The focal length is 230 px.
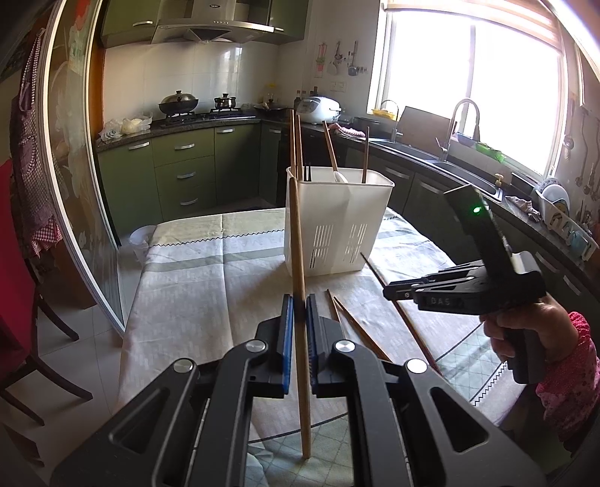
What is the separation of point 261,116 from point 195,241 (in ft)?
5.373

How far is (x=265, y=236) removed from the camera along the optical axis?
43.3 cm

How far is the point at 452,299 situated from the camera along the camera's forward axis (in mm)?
149

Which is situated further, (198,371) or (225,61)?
(225,61)

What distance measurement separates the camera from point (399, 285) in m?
0.241

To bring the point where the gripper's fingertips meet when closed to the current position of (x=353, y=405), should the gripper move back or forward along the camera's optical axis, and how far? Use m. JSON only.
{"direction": "back", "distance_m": 0.074}

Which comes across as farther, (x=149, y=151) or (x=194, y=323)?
(x=149, y=151)

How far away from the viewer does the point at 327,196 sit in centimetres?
27.3

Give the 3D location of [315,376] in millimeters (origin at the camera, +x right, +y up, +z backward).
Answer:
(6, -45, -70)

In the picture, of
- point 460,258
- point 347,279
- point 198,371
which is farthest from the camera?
point 460,258

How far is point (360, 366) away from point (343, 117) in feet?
6.034

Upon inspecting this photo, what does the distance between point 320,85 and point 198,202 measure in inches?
57.23

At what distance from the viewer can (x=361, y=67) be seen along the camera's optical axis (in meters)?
1.341

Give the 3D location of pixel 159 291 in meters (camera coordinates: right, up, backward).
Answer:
(-0.206, -0.068, -0.295)

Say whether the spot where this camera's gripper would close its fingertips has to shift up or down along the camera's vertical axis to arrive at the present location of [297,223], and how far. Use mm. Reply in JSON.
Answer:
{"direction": "up", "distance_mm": 49}

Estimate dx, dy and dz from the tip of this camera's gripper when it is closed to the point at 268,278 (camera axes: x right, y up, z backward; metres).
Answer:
(-0.044, -0.016, -0.215)

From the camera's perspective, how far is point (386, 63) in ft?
4.163

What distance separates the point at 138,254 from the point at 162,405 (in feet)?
4.901

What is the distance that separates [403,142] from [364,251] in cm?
128.2

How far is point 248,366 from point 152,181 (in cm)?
168.4

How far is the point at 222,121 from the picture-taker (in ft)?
4.696

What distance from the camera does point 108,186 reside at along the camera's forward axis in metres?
1.119

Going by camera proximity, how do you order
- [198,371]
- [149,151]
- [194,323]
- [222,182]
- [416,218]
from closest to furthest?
[198,371]
[194,323]
[416,218]
[149,151]
[222,182]

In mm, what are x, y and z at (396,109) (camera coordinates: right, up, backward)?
(729, 1010, -1380)

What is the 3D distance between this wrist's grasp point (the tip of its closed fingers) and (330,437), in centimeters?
16.2

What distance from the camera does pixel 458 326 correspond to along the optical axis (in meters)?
0.287
